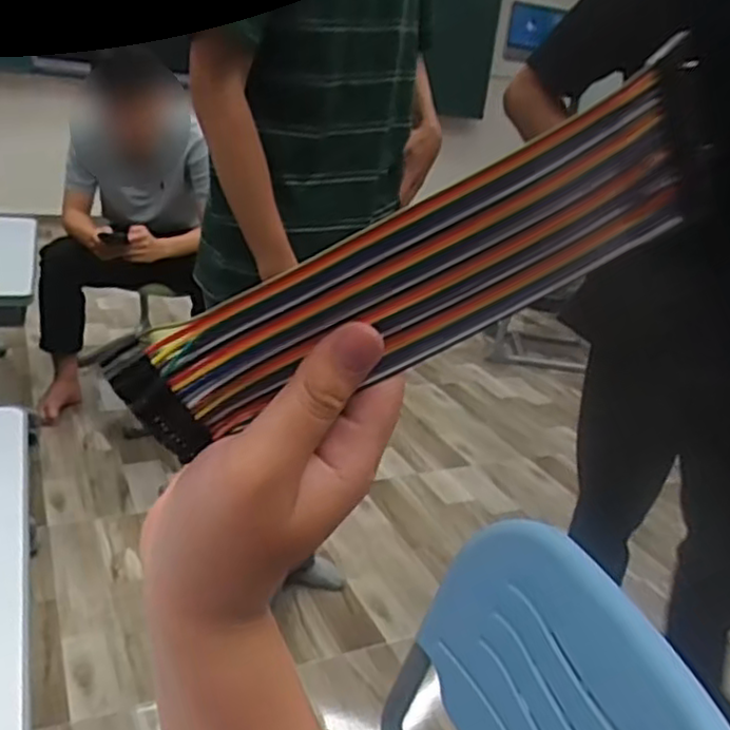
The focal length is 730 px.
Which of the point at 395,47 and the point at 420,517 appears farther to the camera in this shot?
the point at 420,517

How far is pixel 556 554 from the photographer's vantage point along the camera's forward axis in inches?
27.25

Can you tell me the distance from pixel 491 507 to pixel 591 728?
1.481 meters

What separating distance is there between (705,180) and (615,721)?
89.8 centimetres

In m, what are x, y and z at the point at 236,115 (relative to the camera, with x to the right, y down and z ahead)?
(-0.159, -0.310, 0.909)

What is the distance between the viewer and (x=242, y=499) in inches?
9.21

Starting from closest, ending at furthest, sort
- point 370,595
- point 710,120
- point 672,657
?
point 672,657
point 710,120
point 370,595

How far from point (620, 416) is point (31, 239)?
131.5 cm

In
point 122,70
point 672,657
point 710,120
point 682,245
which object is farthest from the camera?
point 122,70

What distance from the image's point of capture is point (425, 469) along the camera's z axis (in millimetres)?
2154

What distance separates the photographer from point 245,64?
90.0cm

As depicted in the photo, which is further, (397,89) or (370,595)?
(370,595)

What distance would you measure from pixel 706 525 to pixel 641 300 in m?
0.431

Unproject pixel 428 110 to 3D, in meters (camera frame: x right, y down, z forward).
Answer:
(0.104, -0.415, 1.195)

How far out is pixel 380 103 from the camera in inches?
39.50

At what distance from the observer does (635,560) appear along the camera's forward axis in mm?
1758

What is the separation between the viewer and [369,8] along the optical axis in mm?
940

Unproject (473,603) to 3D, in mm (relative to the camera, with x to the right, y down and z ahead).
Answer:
(112, 247, 763)

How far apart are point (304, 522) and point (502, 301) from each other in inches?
4.11

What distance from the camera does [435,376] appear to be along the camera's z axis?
2.706 metres

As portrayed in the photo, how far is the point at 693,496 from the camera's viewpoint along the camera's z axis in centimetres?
131.5

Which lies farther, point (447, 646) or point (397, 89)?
point (397, 89)

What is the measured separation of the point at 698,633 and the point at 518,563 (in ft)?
3.068
